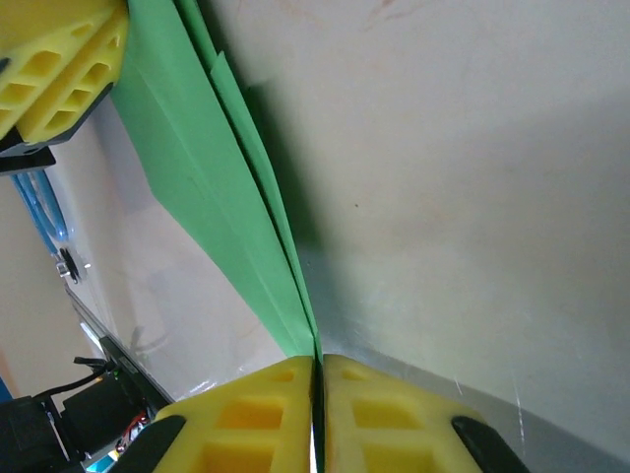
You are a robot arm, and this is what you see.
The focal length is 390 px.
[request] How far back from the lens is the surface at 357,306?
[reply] 3.7 in.
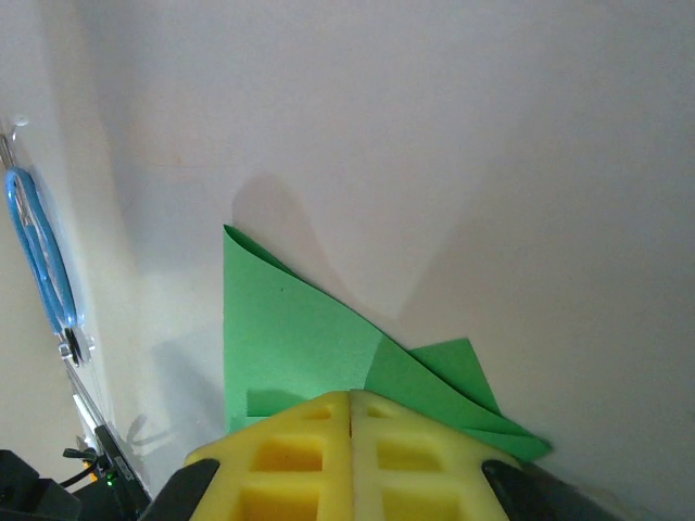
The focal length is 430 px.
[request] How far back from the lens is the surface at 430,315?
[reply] 2.8 in.
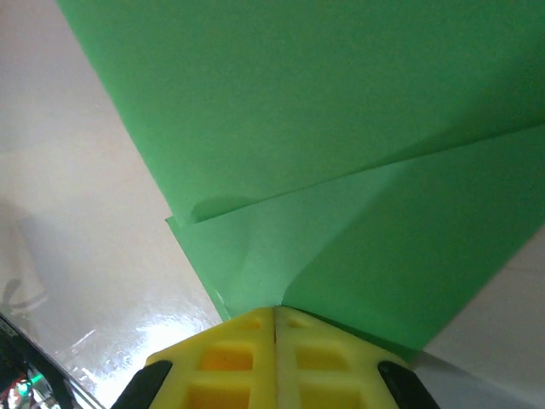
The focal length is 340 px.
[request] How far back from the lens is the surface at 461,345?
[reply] 2.6 in.
